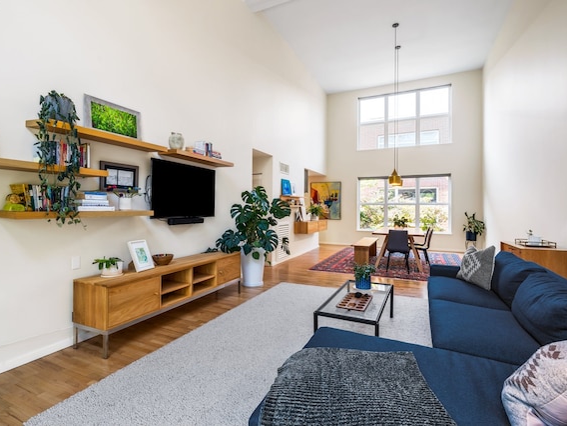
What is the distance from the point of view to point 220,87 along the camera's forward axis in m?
4.40

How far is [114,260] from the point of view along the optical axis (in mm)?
2598

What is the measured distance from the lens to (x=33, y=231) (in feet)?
7.44

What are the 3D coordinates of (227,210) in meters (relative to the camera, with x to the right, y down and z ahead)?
(-0.89, -0.04, 4.61)

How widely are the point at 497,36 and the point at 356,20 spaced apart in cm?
308

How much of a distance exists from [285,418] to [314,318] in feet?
4.73

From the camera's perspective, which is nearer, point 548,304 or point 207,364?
point 548,304

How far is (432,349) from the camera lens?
1668 mm

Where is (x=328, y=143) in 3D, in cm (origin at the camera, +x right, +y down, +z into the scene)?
(144, -223, 957)

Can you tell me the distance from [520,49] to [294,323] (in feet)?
18.4

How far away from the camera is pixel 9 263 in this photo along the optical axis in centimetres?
213

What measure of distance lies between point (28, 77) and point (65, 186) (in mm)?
874

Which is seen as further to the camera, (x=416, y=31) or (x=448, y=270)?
(x=416, y=31)

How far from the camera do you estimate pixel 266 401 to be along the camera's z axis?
1.07 m

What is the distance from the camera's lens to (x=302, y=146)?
7607 mm

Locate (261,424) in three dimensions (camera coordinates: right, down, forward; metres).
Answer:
(-0.08, 0.72, 1.01)

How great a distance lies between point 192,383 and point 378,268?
454cm

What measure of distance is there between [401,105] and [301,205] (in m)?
4.39

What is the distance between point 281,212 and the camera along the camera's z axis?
174 inches

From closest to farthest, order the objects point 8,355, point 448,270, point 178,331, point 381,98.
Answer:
point 8,355, point 178,331, point 448,270, point 381,98

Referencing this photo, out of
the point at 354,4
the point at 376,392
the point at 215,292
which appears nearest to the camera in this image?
the point at 376,392

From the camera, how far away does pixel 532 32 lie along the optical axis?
4.42 m

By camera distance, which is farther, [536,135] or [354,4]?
[354,4]
